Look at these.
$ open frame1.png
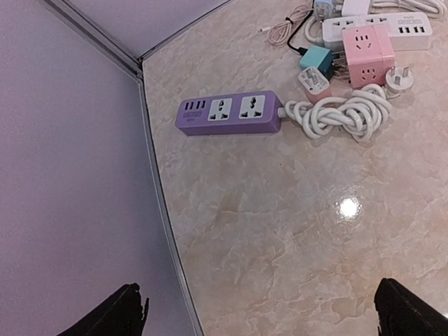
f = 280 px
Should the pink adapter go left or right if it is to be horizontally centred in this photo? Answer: left
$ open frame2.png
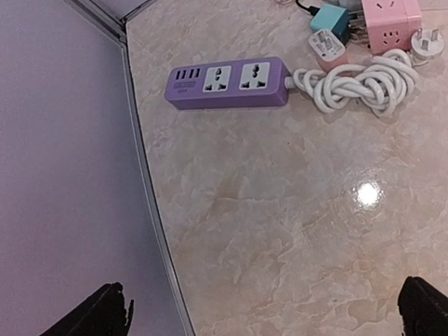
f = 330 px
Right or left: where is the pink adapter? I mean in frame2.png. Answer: right
